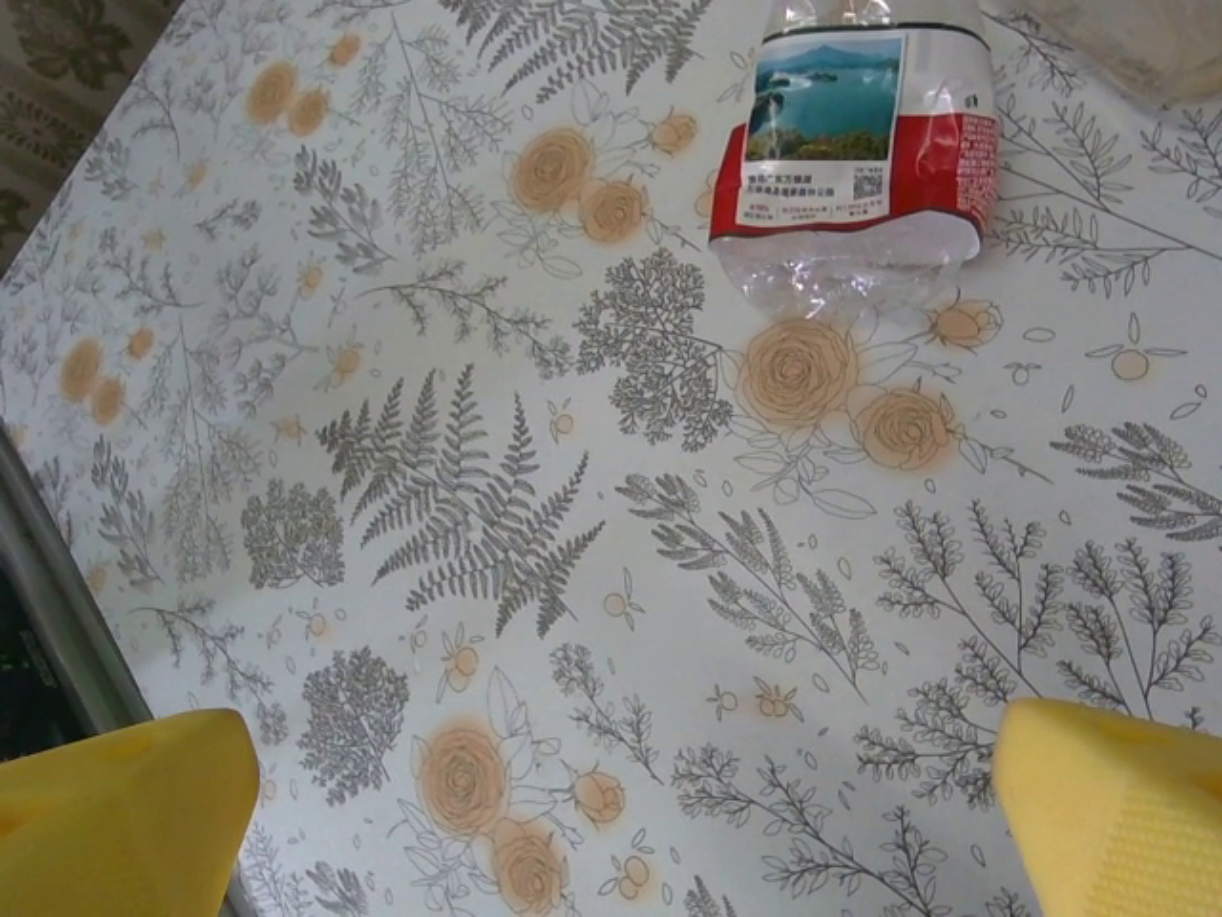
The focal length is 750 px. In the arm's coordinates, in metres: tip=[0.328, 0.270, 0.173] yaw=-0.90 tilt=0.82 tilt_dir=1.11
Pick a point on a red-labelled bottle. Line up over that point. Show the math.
Red-labelled bottle: pixel (860, 144)
Spot straight below the gripper: (831, 698)
Error right in the image ≈ 0.031 m
Error up in the image ≈ 0.164 m
Image right, in the arm's axes = (cos(yaw), sin(yaw)) = (cos(-0.90), sin(-0.90)) = (0.622, -0.783)
Image up, in the arm's axes = (-sin(yaw), cos(yaw)) = (0.783, 0.622)
Move = error right × image right + error up × image up = 0.031 × (0.622, -0.783) + 0.164 × (0.783, 0.622) = (0.148, 0.078) m
New position = tip + move = (0.328, 0.270) + (0.148, 0.078) = (0.476, 0.348) m
Distance to move = √(0.148² + 0.078²) = 0.167 m
Lined up already (within 0.02 m)? 0.167 ≥ 0.02, so no
